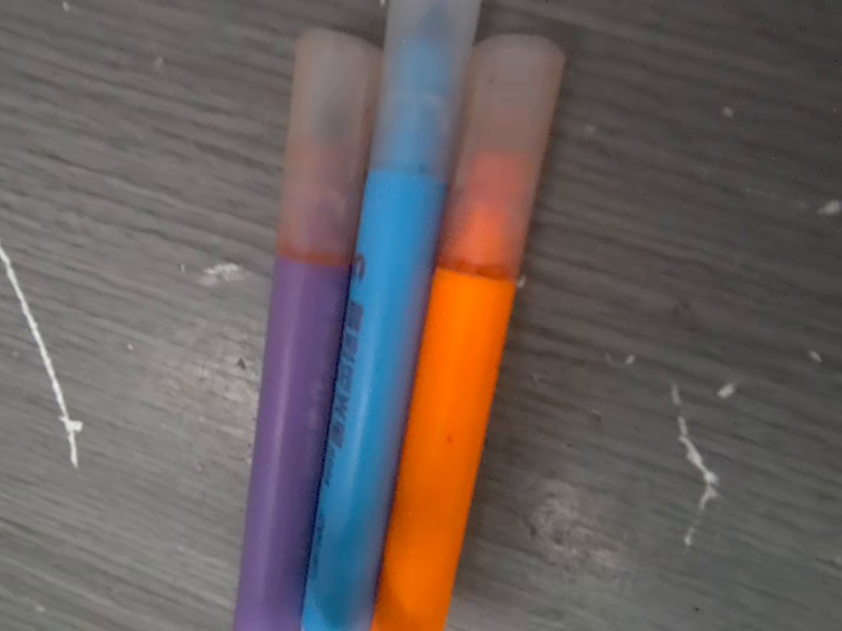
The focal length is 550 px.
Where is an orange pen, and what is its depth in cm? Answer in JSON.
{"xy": [514, 72], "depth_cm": 8.7}
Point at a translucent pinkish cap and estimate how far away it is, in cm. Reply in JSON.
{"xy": [333, 72], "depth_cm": 9.3}
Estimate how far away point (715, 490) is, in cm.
10.9
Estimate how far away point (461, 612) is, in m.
0.126
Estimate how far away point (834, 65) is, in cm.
9.0
